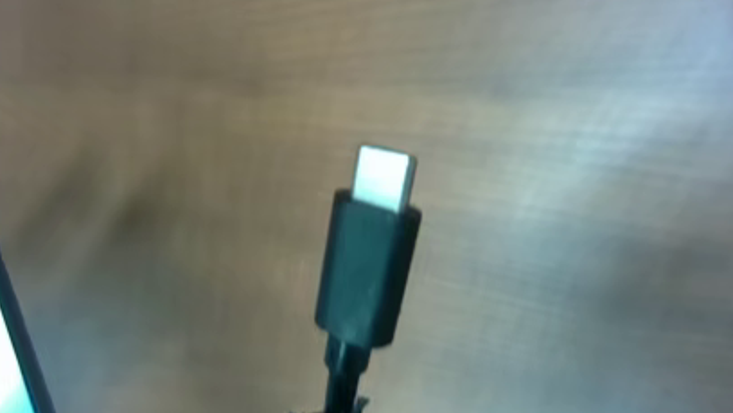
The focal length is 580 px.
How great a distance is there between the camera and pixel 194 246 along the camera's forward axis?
0.353 meters

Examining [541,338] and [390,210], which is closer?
[390,210]

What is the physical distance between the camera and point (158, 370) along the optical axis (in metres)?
0.376

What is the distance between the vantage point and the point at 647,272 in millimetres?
245

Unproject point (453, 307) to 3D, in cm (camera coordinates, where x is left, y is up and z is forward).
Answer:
(-4.2, -5.0, 28.3)

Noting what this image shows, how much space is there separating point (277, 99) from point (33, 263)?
0.827 feet

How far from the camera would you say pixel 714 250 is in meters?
0.234

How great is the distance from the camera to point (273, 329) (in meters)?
0.332

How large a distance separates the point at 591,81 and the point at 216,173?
20.6 cm

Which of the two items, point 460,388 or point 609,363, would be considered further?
point 460,388

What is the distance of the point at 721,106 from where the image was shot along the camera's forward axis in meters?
0.230

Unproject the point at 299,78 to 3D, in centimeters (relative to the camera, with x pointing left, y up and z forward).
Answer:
(3.6, 6.8, 31.1)

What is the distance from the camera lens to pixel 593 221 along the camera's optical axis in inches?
9.95

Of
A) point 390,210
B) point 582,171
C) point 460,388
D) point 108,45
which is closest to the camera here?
point 390,210

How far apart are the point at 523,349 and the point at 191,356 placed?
208 mm

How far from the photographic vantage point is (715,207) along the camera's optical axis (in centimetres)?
23.3

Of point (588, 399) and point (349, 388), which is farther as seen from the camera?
point (588, 399)

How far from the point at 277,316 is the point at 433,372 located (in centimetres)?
9.6

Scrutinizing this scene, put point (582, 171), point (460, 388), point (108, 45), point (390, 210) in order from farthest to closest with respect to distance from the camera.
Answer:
point (108, 45), point (460, 388), point (582, 171), point (390, 210)

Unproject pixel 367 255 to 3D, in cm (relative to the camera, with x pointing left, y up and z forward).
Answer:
(0.0, -0.7, 8.5)

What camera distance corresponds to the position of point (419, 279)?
0.290m

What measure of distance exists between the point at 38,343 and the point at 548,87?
407 millimetres

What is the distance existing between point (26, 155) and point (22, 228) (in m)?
0.057
